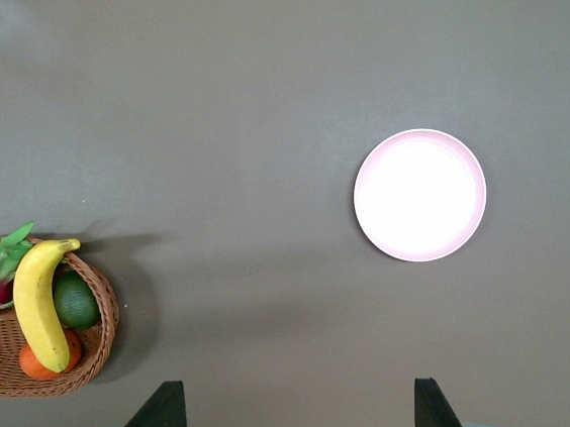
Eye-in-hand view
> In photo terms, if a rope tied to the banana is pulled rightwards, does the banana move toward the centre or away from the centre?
toward the centre
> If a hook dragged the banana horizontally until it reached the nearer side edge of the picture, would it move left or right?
left
